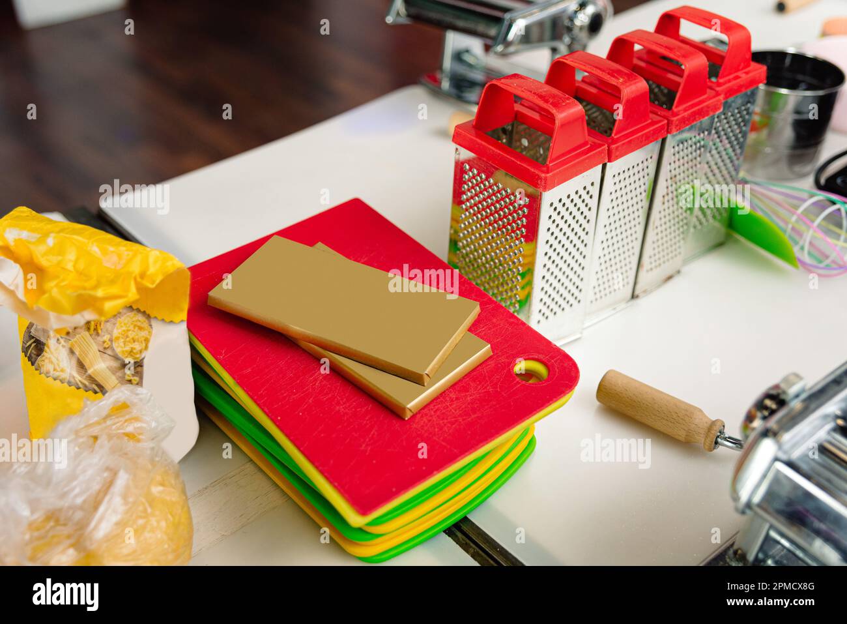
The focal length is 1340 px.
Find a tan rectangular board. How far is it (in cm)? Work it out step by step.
Location: (346, 308)
Opposite edges: (231, 274), (457, 341)
Size in pixels = √((457 − 231)² + (341 − 274)²) = 236 px
Actual size ≈ 17.8 cm
Depth = focal length × actual size / size in pixels = 1340 × 17.8 / 236 = 101.1 cm
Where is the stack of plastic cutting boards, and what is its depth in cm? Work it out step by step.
Location: (358, 430)
Opposite edges: (191, 335), (524, 460)
Size in pixels = √((524 − 191)² + (460 − 335)²) = 356 px
Actual size ≈ 25.8 cm
Depth = focal length × actual size / size in pixels = 1340 × 25.8 / 356 = 97.1 cm
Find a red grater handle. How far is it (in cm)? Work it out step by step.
Location: (541, 102)
Opposite edges: (482, 92), (587, 132)
Size in pixels = √((587 − 482)² + (132 − 92)²) = 112 px
Actual size ≈ 8.7 cm
Depth = focal length × actual size / size in pixels = 1340 × 8.7 / 112 = 104.1 cm
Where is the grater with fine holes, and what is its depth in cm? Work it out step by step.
Location: (619, 171)
Opposite edges: (606, 59), (621, 304)
Size in pixels = √((621 − 606)² + (304 − 59)²) = 245 px
Actual size ≈ 20.2 cm
Depth = focal length × actual size / size in pixels = 1340 × 20.2 / 245 = 110.5 cm
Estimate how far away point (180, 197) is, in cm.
132.5
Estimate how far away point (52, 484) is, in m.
0.892
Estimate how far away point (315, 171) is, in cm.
138.2
